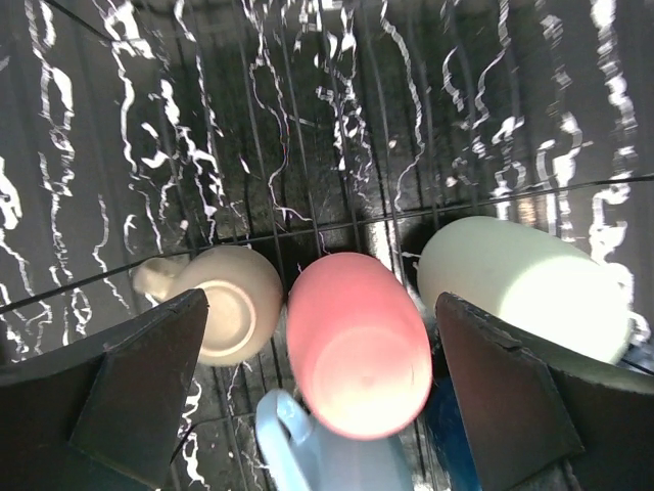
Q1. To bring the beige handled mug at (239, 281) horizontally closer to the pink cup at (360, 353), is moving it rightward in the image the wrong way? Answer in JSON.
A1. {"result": "no"}

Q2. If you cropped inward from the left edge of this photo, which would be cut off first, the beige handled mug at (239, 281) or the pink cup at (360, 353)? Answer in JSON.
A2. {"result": "the beige handled mug"}

